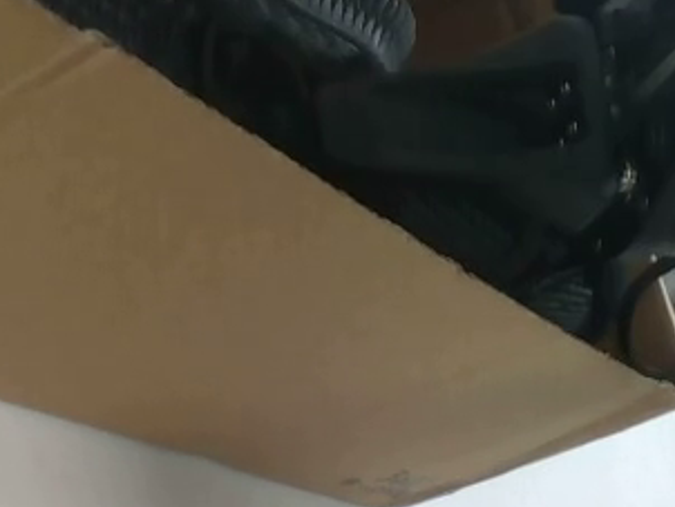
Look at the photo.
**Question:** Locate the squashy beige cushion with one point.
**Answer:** I can't spot any squashy beige cushion.

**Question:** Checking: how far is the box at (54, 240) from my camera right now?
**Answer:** Roughly 29.1 cm.

